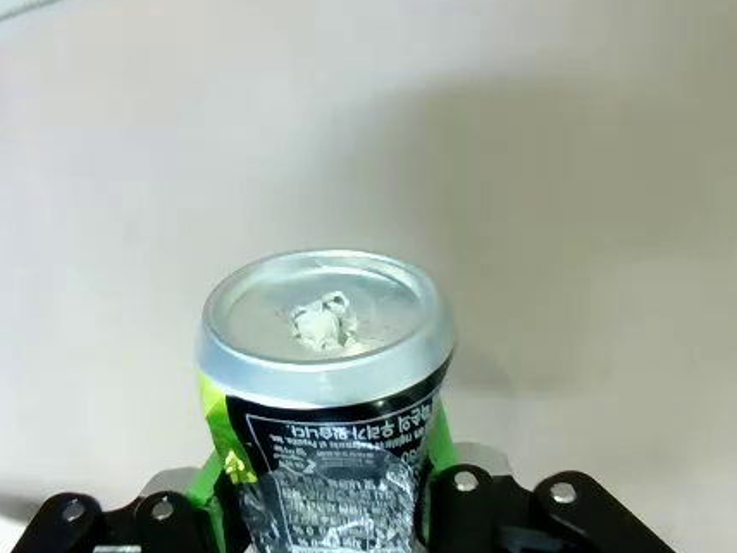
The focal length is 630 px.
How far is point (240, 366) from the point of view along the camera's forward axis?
0.108 m

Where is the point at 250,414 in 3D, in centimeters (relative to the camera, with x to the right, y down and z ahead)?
(-2.1, 2.5, 10.9)

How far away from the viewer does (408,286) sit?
0.415ft

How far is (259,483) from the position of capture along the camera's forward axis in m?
0.117

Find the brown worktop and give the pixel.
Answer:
(539,126)

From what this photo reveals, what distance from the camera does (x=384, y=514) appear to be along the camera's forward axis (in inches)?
4.62

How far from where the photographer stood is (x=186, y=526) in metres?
0.101

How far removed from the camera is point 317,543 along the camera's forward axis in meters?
0.123

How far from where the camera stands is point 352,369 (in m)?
0.103

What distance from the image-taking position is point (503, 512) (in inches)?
4.05

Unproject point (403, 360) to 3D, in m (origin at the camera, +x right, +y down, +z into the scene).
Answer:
(0.006, 0.014, 0.107)
